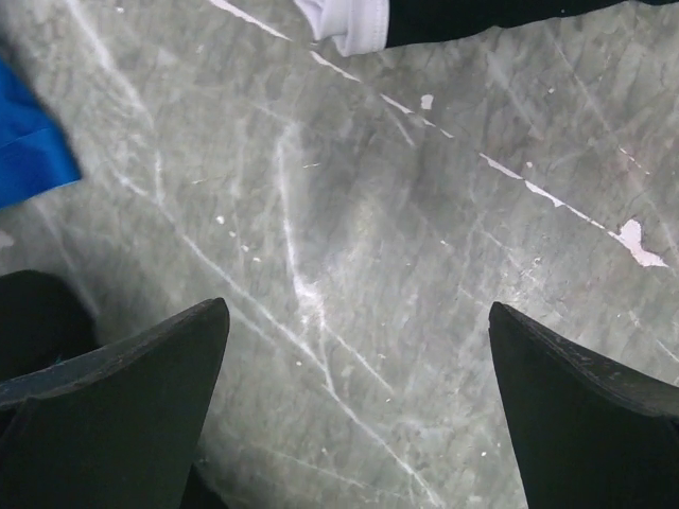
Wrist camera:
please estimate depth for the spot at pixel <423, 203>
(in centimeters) Estimated at 24.0 centimeters.
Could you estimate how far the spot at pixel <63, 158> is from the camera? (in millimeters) Somewhere near 260 millimeters.
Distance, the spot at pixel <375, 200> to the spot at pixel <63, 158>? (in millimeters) Around 171 millimeters.
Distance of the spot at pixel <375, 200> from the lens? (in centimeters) Close to 24.4 centimeters.
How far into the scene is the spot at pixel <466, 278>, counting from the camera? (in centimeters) 24.7 centimeters from the camera.
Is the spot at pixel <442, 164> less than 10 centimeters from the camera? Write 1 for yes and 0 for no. 0
